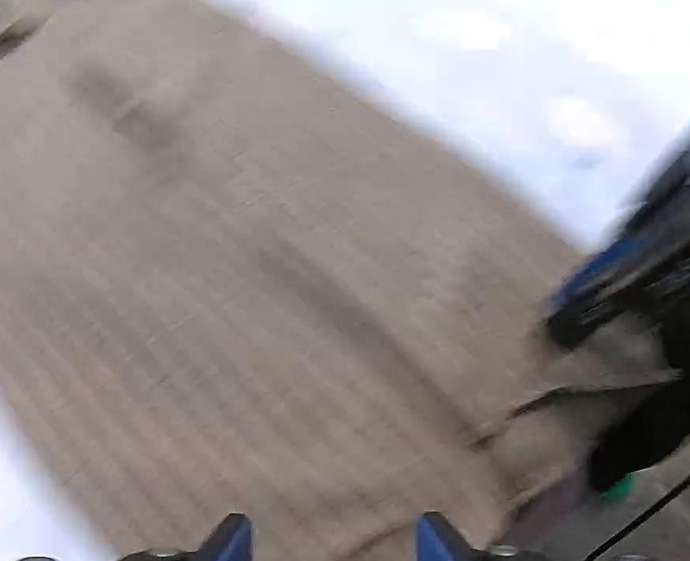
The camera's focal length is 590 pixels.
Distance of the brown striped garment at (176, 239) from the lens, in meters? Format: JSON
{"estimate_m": 0.275}
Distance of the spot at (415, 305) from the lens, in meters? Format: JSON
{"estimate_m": 0.271}
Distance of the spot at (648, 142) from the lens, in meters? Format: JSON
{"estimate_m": 0.421}
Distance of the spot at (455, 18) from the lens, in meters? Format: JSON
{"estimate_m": 0.490}
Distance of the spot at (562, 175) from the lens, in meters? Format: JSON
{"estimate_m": 0.365}
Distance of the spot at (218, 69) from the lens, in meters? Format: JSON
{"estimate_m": 0.370}
